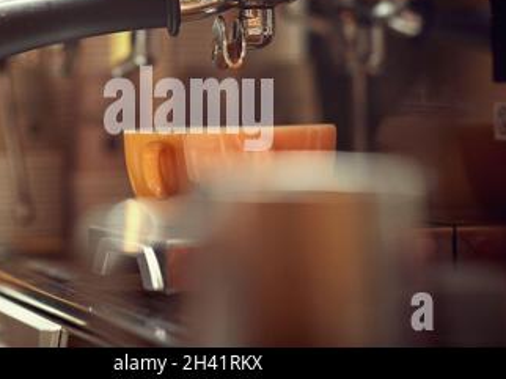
From the lens, the blurred orange cup at (209, 153) is about 91.6cm away.
The black plastic handle grip at (57, 19) is at a depth of 88.3cm.
